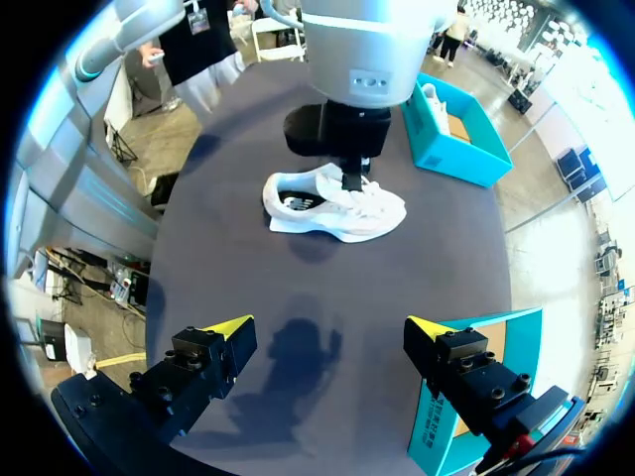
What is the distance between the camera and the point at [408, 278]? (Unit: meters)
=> Roughly 0.424m from the viewpoint.
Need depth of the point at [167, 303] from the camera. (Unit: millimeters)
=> It's about 342mm away.
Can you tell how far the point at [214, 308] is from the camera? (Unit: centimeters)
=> That's 35.9cm.
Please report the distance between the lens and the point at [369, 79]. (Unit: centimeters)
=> Estimated at 11.4cm.
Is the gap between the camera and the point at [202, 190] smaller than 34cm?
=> No
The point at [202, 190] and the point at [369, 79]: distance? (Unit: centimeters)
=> roughly 46.4cm
